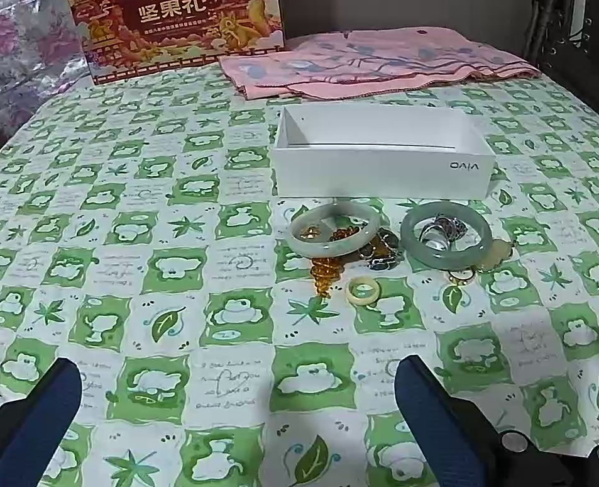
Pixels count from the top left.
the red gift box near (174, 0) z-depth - 56.8 cm
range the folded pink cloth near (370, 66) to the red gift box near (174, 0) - 36.6 cm
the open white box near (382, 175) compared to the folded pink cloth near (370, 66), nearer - The open white box
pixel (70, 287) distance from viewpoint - 25.2 cm
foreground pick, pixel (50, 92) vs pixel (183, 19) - Pixel (183, 19)
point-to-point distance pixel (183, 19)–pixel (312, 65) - 26.5 cm
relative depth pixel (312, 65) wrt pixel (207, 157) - 17.6 cm
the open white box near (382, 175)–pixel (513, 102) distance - 34.5 cm
